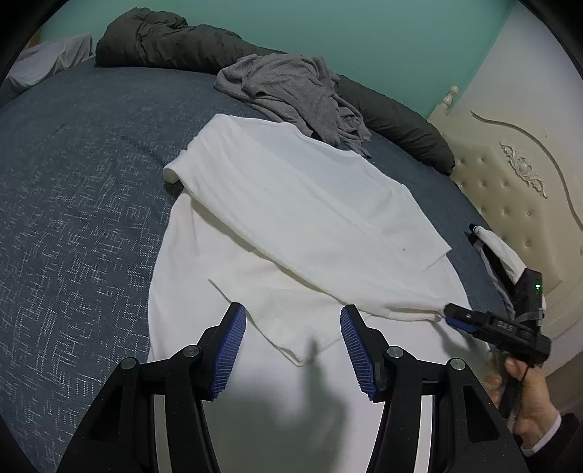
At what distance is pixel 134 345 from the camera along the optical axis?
109 mm

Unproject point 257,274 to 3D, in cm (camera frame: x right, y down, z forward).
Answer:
(-3.0, 2.2, 18.6)

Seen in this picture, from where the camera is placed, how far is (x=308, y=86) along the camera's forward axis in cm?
48.3

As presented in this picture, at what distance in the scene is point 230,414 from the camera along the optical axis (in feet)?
0.363

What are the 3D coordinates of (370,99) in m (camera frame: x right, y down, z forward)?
(0.327, -0.626, 0.748)

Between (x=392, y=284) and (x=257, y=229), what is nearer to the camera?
(x=257, y=229)

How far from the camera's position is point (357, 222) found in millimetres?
302

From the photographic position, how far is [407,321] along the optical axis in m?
0.231

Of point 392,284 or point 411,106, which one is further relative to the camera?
point 411,106

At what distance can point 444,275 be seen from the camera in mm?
343

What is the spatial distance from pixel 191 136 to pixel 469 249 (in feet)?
2.403

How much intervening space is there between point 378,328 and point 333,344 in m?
0.062

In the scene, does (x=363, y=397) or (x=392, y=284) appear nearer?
(x=363, y=397)

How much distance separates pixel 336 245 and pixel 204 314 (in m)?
0.163

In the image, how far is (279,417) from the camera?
12.1 cm

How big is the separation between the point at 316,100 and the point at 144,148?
1.460ft

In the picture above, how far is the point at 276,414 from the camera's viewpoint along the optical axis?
12.2 centimetres
